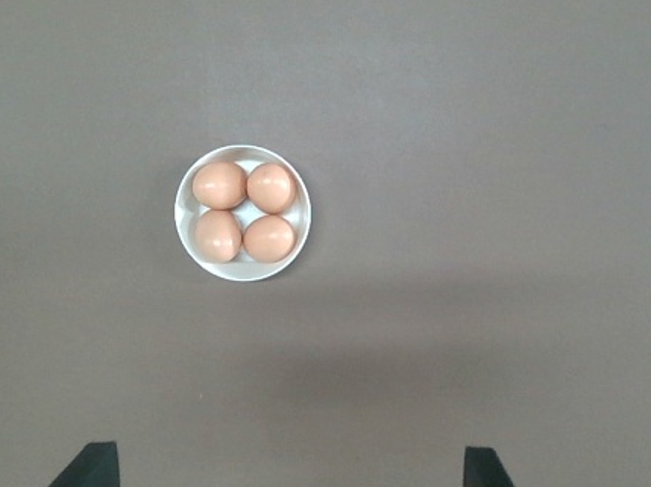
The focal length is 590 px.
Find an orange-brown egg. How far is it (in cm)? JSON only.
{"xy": [216, 229], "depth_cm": 51.5}
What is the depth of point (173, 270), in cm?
56.9
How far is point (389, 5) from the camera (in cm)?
53.4
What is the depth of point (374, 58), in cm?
54.0
